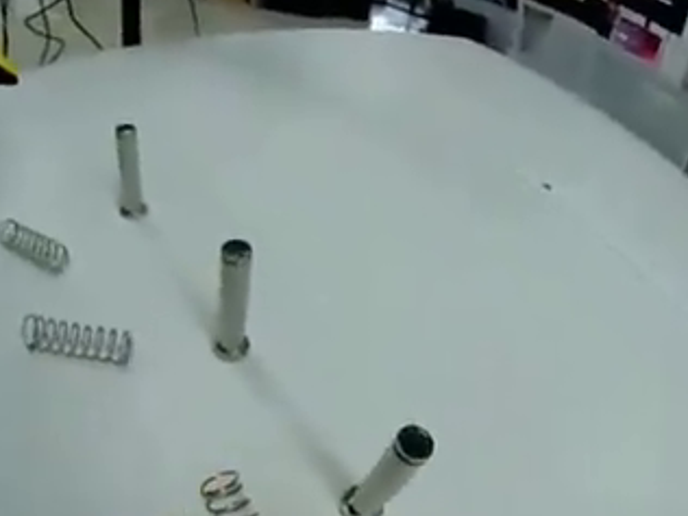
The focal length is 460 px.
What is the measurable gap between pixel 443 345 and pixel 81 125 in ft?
1.10

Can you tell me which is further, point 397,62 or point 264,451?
point 397,62

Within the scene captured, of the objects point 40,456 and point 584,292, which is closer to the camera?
point 40,456

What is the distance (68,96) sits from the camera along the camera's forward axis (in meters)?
0.39

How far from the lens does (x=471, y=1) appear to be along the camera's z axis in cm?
410.7

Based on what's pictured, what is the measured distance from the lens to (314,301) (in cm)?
23.2

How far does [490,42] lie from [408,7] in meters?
1.37

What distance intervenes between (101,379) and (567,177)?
0.49 m

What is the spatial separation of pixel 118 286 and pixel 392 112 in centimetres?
35.7

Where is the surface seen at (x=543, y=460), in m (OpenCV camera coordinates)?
(0.098, 0.088, 0.188)

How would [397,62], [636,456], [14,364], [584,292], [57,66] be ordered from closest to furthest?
[14,364] → [636,456] → [584,292] → [57,66] → [397,62]

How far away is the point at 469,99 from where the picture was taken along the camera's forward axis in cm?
59.5

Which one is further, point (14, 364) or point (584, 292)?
point (584, 292)

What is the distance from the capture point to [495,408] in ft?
0.67

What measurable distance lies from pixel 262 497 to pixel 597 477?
16.4 centimetres

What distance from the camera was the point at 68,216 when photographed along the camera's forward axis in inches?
9.67

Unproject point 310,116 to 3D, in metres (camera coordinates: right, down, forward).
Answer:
(-0.027, -0.133, 0.420)

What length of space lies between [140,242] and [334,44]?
21.71 inches

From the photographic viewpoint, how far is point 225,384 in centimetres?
18.2

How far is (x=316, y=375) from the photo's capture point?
0.20m

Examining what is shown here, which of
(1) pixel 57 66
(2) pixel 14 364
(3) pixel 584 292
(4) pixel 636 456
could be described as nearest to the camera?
(2) pixel 14 364

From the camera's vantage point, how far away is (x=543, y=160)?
1.606ft

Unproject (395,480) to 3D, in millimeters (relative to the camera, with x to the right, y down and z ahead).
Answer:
(17, 62, 122)
